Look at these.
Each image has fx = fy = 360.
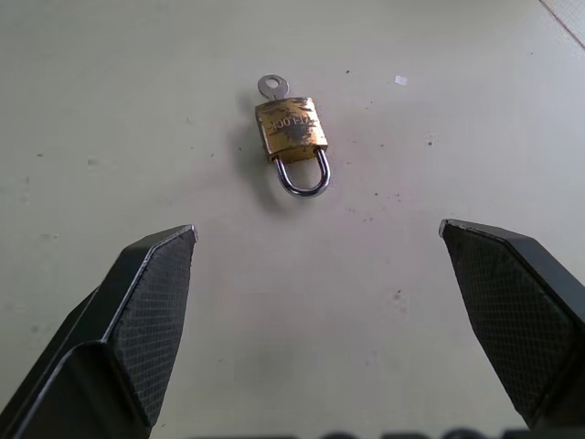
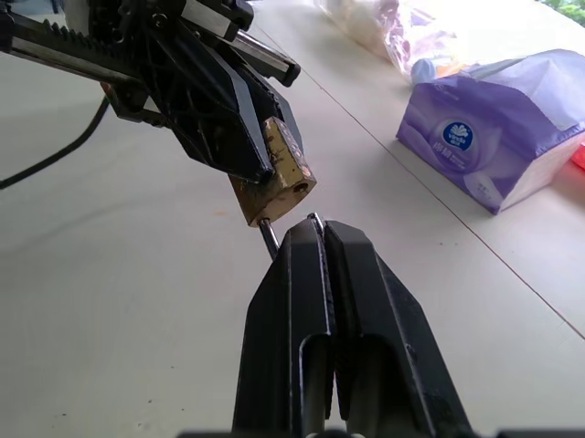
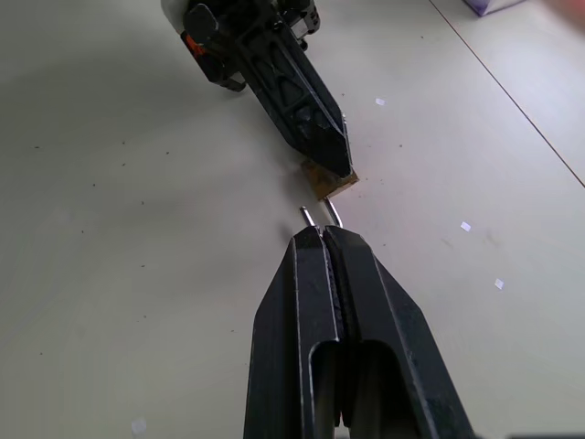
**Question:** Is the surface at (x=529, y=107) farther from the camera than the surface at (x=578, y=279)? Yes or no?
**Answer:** yes

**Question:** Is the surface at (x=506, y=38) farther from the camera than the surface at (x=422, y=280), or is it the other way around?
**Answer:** The more distant is the surface at (x=506, y=38).

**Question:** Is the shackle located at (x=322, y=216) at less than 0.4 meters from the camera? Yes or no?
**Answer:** yes

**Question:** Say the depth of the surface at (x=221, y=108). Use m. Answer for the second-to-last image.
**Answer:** It's 0.106 meters away.

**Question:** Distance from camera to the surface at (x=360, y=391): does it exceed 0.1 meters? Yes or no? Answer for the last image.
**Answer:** no

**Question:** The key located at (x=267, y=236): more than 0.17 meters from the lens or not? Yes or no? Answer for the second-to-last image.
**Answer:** no

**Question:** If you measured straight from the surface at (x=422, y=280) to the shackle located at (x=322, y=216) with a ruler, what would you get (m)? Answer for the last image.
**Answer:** Estimated: 0.064 meters.

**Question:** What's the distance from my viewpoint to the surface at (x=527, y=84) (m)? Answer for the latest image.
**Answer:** Approximately 0.273 meters.

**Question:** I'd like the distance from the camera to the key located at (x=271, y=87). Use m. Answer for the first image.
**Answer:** Estimated at 0.161 meters.

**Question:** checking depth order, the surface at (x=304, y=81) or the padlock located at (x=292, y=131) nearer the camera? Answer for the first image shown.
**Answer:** Looks like the padlock located at (x=292, y=131).

